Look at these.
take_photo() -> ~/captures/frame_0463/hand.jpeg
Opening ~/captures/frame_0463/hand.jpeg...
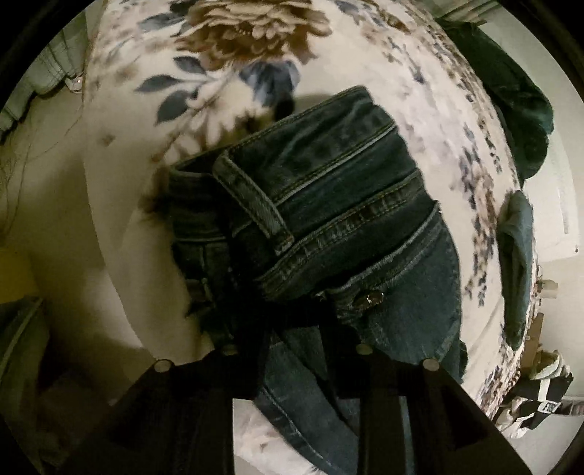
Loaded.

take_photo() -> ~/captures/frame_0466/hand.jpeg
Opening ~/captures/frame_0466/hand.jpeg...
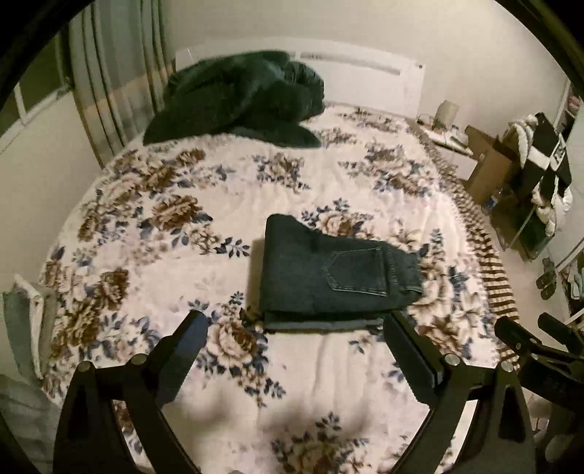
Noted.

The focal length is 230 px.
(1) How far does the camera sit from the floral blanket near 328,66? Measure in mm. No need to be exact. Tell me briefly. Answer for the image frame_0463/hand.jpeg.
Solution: I'd say 146 millimeters.
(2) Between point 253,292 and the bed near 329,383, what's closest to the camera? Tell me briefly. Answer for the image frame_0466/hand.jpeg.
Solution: It's the bed near 329,383.
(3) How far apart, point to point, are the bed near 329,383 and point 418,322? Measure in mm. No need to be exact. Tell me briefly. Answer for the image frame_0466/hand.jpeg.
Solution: Best guess: 241 millimeters.
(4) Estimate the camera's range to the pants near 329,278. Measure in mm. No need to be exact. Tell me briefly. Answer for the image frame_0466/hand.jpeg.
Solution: It's 412 millimeters away.
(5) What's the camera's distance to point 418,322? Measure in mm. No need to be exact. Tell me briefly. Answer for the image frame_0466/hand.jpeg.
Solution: Roughly 428 millimeters from the viewpoint.
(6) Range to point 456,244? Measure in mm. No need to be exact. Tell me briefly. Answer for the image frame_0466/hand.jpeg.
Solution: Depth: 562 millimeters.
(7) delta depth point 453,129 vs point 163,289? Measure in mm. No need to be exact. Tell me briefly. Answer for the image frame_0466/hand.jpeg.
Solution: Looks like 828 millimeters.
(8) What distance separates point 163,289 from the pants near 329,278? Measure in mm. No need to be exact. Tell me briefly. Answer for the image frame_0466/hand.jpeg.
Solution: 378 millimeters or so.
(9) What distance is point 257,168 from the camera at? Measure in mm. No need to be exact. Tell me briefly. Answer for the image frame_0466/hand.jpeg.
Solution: It's about 725 millimeters away.
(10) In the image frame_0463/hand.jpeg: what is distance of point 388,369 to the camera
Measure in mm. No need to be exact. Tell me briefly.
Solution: Estimated at 64 millimeters.
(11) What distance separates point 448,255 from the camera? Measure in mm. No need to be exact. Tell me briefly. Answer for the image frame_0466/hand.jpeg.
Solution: 538 millimeters from the camera.
